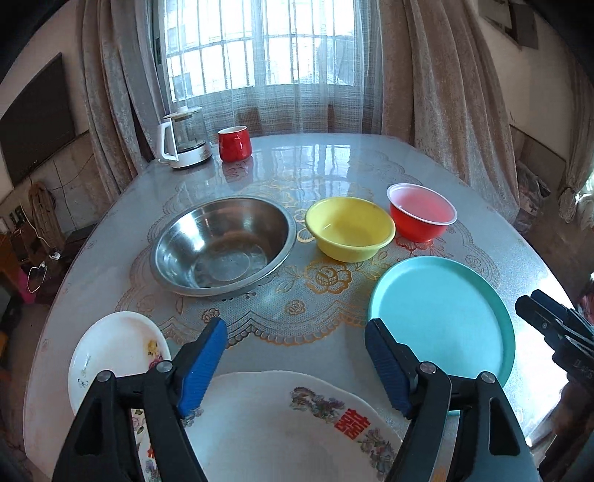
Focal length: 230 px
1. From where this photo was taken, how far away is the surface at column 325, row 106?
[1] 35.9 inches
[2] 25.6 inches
1
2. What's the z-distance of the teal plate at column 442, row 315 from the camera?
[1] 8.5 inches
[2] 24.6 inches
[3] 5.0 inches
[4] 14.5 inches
1
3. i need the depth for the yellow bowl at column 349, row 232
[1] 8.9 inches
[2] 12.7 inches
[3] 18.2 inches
2
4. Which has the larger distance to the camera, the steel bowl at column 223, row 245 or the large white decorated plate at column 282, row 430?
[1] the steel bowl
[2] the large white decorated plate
1
